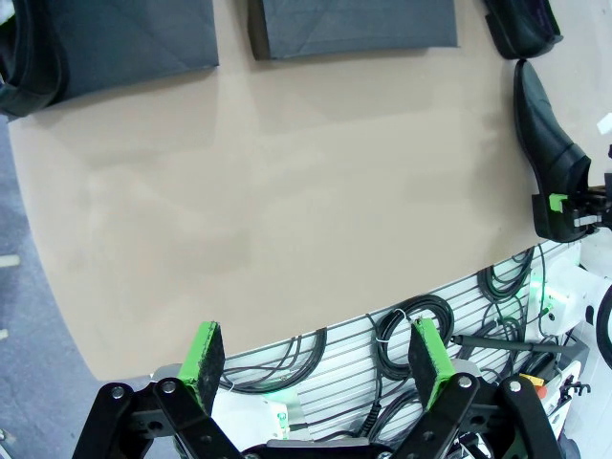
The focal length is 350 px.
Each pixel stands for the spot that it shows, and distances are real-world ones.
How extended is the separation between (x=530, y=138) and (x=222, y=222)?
1.379 feet

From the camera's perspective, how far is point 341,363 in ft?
1.990

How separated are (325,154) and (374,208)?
0.286 feet

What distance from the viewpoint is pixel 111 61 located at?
0.238 meters

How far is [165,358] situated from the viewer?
1.224 ft

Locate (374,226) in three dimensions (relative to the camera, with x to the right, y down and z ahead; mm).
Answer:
(82, -7, 405)

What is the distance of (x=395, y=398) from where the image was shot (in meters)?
0.649

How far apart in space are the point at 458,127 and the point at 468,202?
0.102m

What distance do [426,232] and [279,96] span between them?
246mm

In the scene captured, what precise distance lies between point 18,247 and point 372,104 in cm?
138.2

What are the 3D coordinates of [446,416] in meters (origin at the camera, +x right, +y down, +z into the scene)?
(0.037, 0.048, 0.076)

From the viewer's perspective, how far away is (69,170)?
305 mm

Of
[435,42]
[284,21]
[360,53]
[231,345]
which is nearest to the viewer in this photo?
[284,21]

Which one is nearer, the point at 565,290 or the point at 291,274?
the point at 291,274

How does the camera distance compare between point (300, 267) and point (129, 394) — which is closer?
point (129, 394)

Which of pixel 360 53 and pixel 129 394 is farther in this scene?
pixel 360 53

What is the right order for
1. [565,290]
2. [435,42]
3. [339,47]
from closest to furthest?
[339,47] → [435,42] → [565,290]

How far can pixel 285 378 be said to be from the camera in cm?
57.2

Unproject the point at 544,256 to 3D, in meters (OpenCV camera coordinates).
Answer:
(0.581, 0.059, 0.697)

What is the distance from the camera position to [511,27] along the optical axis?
35.4 cm

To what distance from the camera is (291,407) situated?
1.936 feet

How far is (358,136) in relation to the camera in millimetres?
378

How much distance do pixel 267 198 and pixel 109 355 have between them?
271 mm
